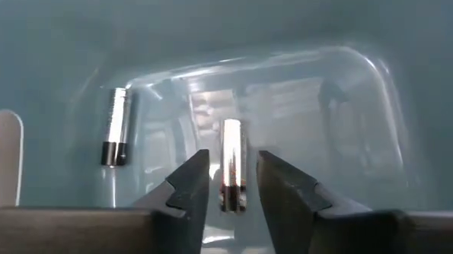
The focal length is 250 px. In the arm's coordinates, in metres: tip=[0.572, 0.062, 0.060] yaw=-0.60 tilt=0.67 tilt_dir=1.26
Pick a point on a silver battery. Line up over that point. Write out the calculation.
Silver battery: pixel (231, 163)
Going straight down, the gripper lands at: (235, 163)
Offset right in the image ≈ -0.002 m
Offset up in the image ≈ 0.001 m
Image right, in the arm's axes = (cos(yaw), sin(yaw)) = (cos(-0.60), sin(-0.60)) = (0.825, -0.565)
Image up, in the arm's axes = (-sin(yaw), cos(yaw)) = (0.565, 0.825)
Move = offset right × image right + offset up × image up = -0.002 × (0.825, -0.565) + 0.001 × (0.565, 0.825) = (-0.001, 0.002) m
Target = tip + move = (0.572, 0.062) + (-0.001, 0.002) = (0.571, 0.064) m
Distance to move = √((-0.001)² + 0.002²) = 0.002 m
Lined up to begin with (within 0.02 m)? 0.002 < 0.02, so yes
